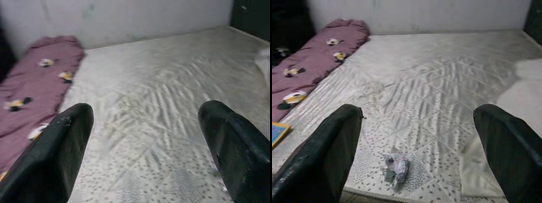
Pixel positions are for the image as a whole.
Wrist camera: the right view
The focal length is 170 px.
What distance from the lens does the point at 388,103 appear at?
0.728 meters

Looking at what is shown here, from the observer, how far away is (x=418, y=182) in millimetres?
447

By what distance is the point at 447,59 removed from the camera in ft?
3.288

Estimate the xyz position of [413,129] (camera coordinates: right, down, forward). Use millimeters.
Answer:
(22, 102, 595)

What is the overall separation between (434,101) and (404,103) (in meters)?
0.127

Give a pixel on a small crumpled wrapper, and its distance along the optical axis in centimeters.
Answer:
(395, 166), 46.5 centimeters

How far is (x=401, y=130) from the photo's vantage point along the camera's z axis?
23.52 inches

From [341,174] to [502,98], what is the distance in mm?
543

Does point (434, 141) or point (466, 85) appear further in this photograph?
point (466, 85)

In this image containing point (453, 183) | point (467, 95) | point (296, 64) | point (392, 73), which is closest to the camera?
point (453, 183)

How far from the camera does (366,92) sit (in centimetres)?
81.7

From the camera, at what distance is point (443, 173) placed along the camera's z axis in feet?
1.509

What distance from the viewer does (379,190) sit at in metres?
0.445

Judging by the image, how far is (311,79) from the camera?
927 mm

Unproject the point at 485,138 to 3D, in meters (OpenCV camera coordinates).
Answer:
(0.042, 0.020, 0.092)

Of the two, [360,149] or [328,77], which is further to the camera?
[328,77]

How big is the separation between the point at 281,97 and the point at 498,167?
3.213 ft

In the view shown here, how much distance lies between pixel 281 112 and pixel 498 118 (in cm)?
89.0
